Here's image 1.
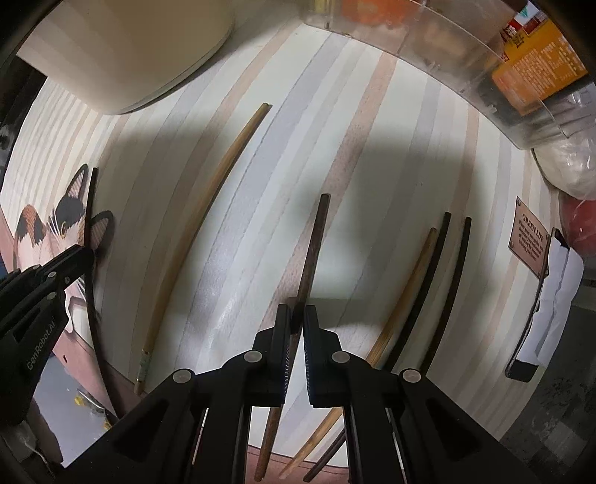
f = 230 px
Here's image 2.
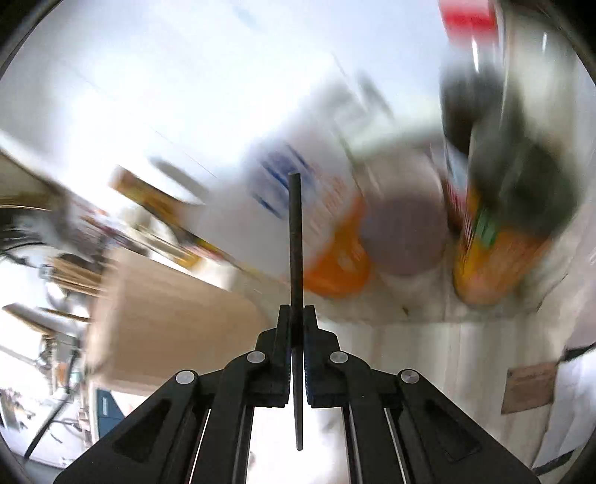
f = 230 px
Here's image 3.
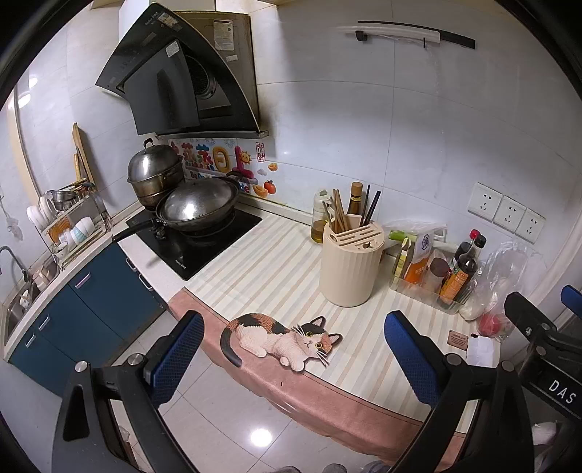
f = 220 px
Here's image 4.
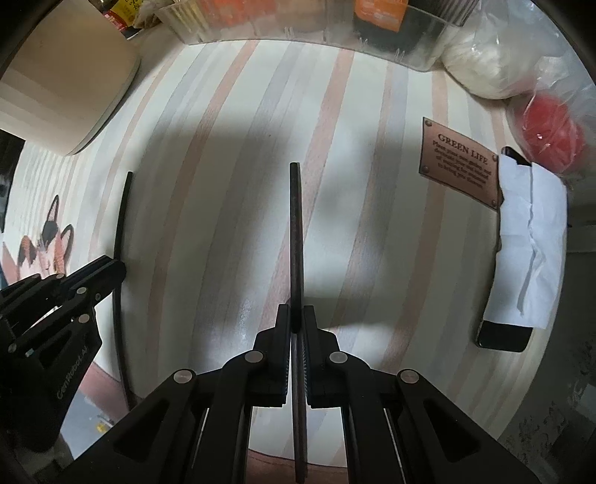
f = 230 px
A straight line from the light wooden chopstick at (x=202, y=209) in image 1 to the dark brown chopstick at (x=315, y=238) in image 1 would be 7.2 cm long.
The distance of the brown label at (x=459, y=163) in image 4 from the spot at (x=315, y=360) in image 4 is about 16.1 cm.
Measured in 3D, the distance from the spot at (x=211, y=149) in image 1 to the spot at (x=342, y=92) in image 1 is 9.6 cm.
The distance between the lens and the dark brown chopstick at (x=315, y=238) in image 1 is 13.4 cm.
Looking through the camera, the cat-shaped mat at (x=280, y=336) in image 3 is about 50.1 cm away.
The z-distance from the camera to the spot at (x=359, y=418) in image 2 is 5.0 cm.
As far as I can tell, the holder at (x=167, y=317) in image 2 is 18.3 cm from the camera.
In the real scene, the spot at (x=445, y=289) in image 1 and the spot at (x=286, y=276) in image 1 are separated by 11.0 cm, point to point.
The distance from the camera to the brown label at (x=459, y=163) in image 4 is 12.7 cm.
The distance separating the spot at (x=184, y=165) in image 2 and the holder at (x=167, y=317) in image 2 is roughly 15.9 cm.
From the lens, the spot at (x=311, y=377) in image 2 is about 7.1 cm away.
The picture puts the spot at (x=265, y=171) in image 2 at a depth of 13.0 cm.
